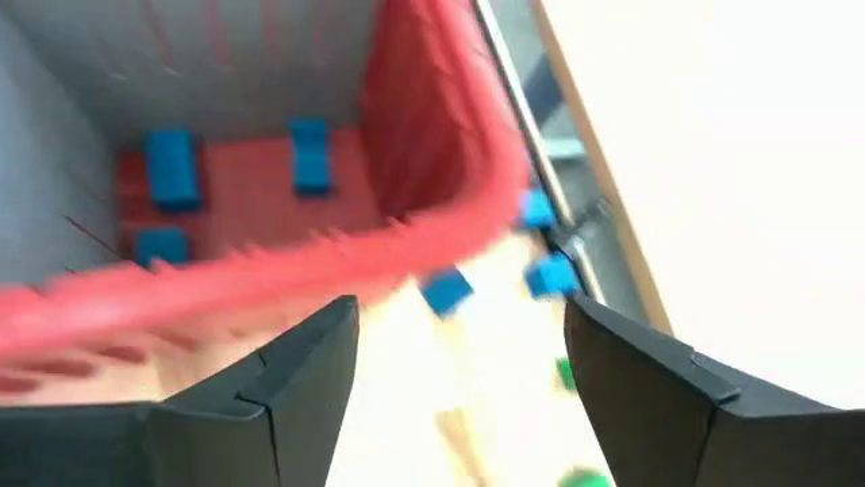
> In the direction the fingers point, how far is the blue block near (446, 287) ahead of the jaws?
It's 24.0 centimetres.
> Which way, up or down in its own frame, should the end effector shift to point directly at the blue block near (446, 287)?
Move the gripper down.
